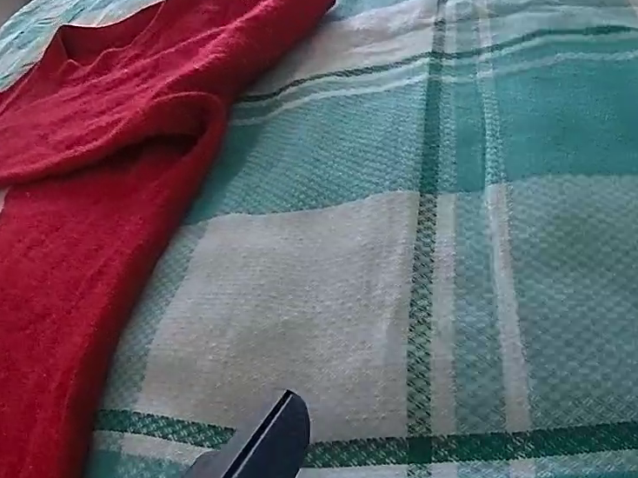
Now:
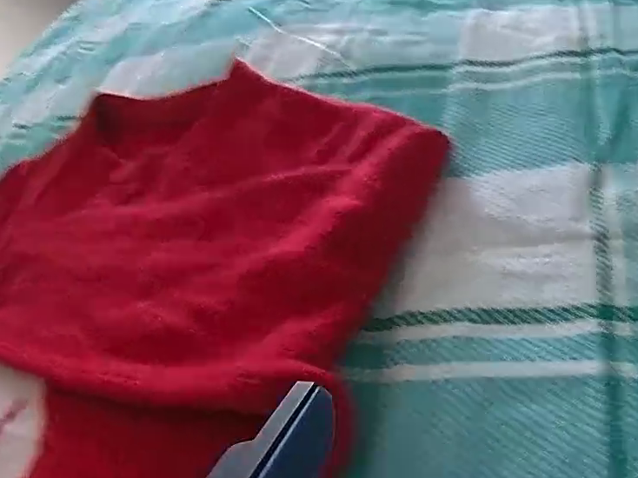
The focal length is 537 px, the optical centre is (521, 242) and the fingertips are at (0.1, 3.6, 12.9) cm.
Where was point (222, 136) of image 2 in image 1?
[164, 31]
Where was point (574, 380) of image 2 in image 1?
[407, 86]
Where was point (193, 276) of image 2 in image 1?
[135, 96]
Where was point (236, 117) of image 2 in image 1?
[178, 17]
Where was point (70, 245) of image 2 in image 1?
[38, 114]
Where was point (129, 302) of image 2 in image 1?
[84, 123]
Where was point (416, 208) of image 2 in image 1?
[306, 32]
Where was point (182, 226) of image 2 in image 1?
[131, 78]
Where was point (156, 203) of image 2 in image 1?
[111, 74]
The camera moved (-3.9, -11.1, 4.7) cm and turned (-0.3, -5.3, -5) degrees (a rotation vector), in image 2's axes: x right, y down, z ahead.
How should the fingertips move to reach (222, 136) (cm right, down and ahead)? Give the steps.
Match in image 1: (164, 31)
Lens distortion: too large to triangulate
Depth ≈ 26.5 cm
Right of the camera ≈ -16.9 cm
Down from the camera ≈ -6.0 cm
Offset = (right, down, depth) - fingertips = (-16.9, -6.0, 26.5) - (0.1, 3.6, 12.9) = (-17.0, -9.6, 13.6) cm
Between the fingers? no
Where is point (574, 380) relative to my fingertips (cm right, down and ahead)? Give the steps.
Match in image 1: (407, 86)
Lens distortion: small
Corrected for the turn = (407, 86) rotated by (0.3, 5.3, 5) degrees = (472, 78)
Parallax in y = 78 - 380 = -302 px
Pixels from centre = 78 - 242 = -164 px
Depth = (focal length · move down - pixels from centre · move ahead) / parallax = (537 · (-11.1) - (-164) · 4.7) / (-302) = (-5960.7 - (-770.8)) / (-302) = -5189.9 / (-302) = 17.2 cm
Right of the camera = (x - centre x) · depth / focal length = (574 - 521) · 17.2 / 537 = 1.7 cm
Down from the camera = (y - centre y) · depth / focal length = (380 - 242) · 17.2 / 537 = 4.4 cm
Offset = (right, down, depth) - fingertips = (1.7, 4.4, 17.2) - (0.1, 3.6, 12.9) = (1.6, 0.8, 4.3) cm
Between the fingers? no
